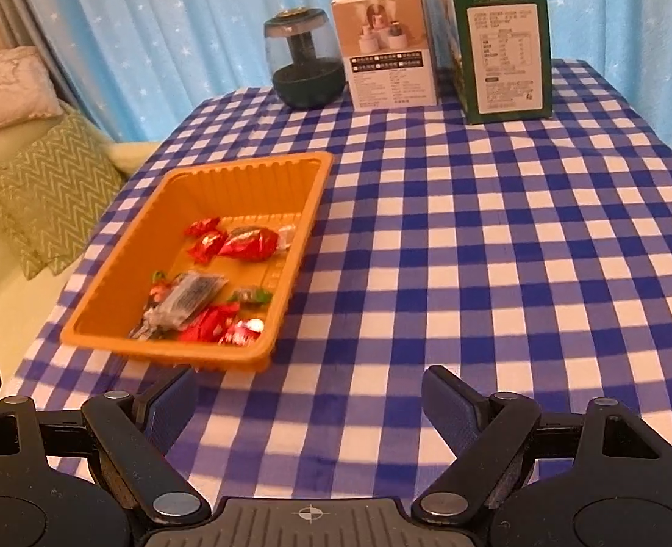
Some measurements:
Given the surface at [252, 254] and the surface at [202, 449], return the one closer to the camera.
A) the surface at [202, 449] B) the surface at [252, 254]
-> A
Calculate the distance from the checked tablecloth at pixel [525, 268] to the surface at [361, 226].
A) 75.6 cm B) 8.7 cm C) 17.9 cm D) 36.7 cm
-> C
What's the depth of the checked tablecloth at pixel [525, 268] in this frame?
A) 72.0 cm B) 39.2 cm
-> B
Report the point-to-point distance between the surface at [75, 344] and the surface at [202, 449].
A) 14.8 cm B) 7.3 cm C) 10.4 cm
-> A
